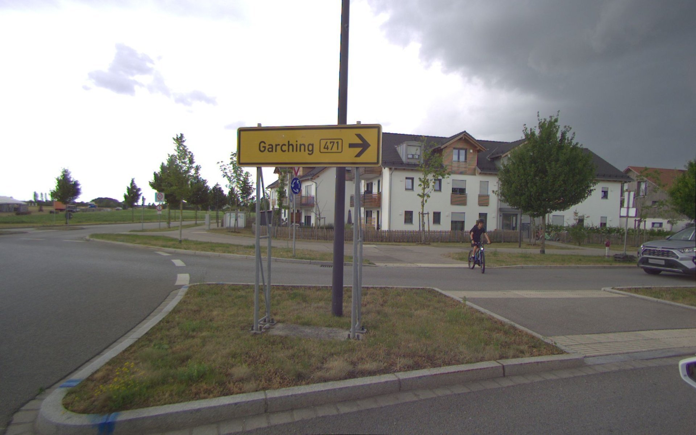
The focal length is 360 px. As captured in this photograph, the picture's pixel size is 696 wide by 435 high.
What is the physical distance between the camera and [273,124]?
13.7 feet

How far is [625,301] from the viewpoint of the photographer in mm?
6786

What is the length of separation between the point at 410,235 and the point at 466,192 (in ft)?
29.2

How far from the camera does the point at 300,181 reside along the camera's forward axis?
500 inches

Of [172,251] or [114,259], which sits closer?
[114,259]

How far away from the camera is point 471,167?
33210 millimetres

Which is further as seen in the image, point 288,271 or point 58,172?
point 58,172

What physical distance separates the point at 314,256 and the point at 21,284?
741 centimetres

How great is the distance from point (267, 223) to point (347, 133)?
25.9 m

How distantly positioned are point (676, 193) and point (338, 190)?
1202 inches

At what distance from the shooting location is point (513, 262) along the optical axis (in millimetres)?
12588

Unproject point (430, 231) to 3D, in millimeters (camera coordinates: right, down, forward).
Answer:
(6307, 880, 28194)

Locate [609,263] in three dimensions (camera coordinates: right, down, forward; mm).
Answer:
(9781, 1570, 13458)

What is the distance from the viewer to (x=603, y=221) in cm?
3673

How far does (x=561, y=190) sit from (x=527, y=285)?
10604 millimetres

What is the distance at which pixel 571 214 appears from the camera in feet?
117

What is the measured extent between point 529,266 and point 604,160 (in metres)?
35.5

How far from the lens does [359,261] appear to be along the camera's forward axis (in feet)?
38.1

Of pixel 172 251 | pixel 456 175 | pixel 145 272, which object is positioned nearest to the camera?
pixel 145 272

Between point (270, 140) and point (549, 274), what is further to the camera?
point (549, 274)

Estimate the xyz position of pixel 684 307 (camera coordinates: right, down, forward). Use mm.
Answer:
(5999, 1504, 6419)

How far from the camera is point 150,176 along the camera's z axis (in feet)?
114

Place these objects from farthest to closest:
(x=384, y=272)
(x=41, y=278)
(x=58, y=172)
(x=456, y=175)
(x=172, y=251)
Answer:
1. (x=58, y=172)
2. (x=456, y=175)
3. (x=172, y=251)
4. (x=384, y=272)
5. (x=41, y=278)
